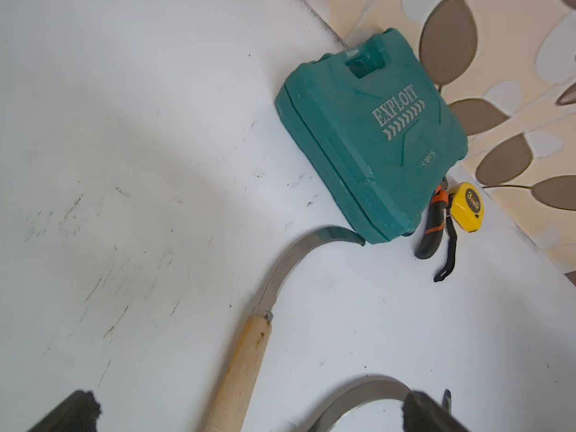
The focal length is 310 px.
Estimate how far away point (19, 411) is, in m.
0.173
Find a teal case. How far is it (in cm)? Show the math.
Pixel: (370, 122)
Edges: (326, 55), (426, 206)
Size in pixels = √((426 - 326)² + (206 - 55)²) = 181 px
Actual size ≈ 18.2 cm
Depth = focal length · actual size / size in pixels = 310 · 18.2 / 181 = 31.2 cm
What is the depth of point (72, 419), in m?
0.083
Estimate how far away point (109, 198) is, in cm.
23.1
